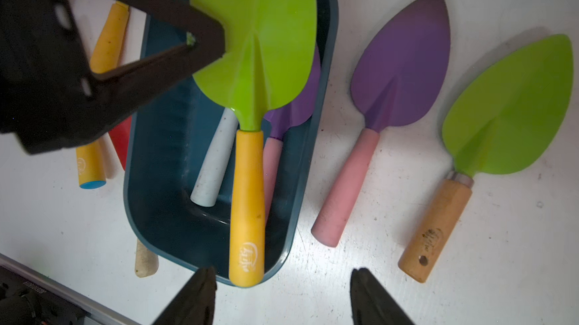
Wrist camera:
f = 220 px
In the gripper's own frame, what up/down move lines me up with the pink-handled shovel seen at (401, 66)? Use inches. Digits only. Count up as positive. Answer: 2.5
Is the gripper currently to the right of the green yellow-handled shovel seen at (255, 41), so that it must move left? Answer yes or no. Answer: Yes
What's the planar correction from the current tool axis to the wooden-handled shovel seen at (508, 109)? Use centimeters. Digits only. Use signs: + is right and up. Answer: [17.9, 3.6]
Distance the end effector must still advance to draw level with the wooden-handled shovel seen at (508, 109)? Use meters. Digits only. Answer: 0.117
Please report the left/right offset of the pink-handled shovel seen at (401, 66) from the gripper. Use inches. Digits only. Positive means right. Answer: 3.9
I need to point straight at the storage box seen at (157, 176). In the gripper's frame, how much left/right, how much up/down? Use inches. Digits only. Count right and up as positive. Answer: [-5.5, -1.5]
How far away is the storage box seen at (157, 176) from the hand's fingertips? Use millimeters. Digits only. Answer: 199
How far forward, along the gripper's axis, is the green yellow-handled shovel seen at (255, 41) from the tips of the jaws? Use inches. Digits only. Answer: 3.4
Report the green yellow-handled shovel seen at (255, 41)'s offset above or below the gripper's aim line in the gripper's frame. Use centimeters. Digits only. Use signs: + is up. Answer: 8.4
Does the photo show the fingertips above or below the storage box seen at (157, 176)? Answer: Below
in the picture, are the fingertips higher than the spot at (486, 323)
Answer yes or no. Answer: Yes
